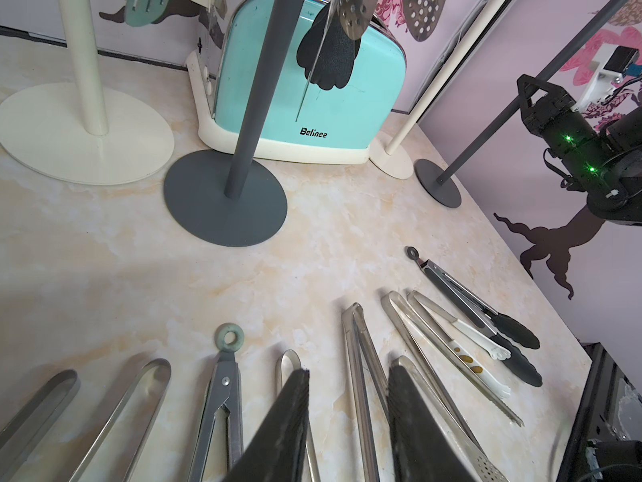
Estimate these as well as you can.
Which lies at a shorter distance from the camera: pixel (327, 255) or pixel (437, 153)?
pixel (327, 255)
Guess how far pixel (339, 148) is from the lens. [metres] A rough figure will do.
roughly 0.43 m
please estimate depth for pixel (305, 241)
[metres] A rough figure will do.
roughly 0.36 m
Compare pixel (528, 392) with pixel (356, 454): which one is closer to the camera?
pixel (356, 454)
Tell me the distance between the camera and pixel (392, 54). [metres] A rough figure will do.
roughly 0.33 m
What's the 3D distance pixel (356, 454) to pixel (392, 54) in metres? A rough figure will do.
roughly 0.42 m
Estimate the true distance between pixel (327, 255) and pixel (437, 153). [metres] A rough figure will do.
roughly 0.53 m
